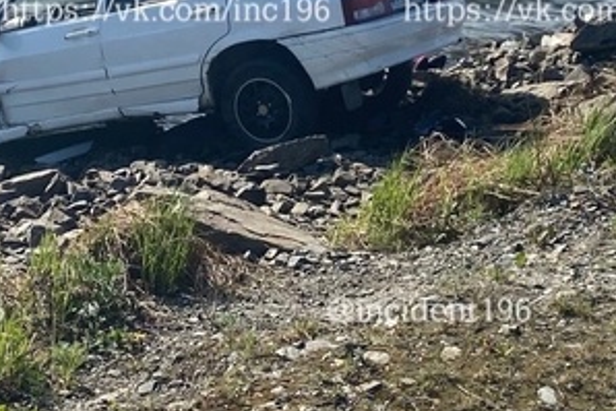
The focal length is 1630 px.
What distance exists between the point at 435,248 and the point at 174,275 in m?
1.53

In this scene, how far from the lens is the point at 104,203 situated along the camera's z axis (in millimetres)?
11392

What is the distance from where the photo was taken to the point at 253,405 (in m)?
6.73

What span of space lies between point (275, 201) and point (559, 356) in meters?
4.24

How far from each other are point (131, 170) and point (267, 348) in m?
5.11

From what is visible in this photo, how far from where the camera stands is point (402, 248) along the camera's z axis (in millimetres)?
9269

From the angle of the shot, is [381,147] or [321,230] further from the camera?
[381,147]

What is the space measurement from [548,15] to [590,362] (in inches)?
453

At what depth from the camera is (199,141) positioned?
42.6 feet

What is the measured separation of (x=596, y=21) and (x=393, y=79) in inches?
122

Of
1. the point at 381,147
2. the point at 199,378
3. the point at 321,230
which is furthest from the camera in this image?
the point at 381,147

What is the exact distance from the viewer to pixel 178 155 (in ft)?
41.7

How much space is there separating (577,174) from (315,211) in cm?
186

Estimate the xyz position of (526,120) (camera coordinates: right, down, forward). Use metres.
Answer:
(1.69, -0.66, 12.85)

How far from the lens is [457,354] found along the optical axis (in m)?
7.09

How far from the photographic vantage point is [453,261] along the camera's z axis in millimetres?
8680

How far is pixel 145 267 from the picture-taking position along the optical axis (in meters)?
8.45

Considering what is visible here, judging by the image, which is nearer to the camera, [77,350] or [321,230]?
[77,350]

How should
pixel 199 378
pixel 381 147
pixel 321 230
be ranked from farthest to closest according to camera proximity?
1. pixel 381 147
2. pixel 321 230
3. pixel 199 378

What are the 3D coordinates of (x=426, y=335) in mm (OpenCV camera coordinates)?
(522, 574, 7337)

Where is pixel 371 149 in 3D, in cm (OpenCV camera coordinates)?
(48, -43, 1248)

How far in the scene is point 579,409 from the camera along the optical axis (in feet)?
21.7

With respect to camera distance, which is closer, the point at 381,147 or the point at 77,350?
the point at 77,350
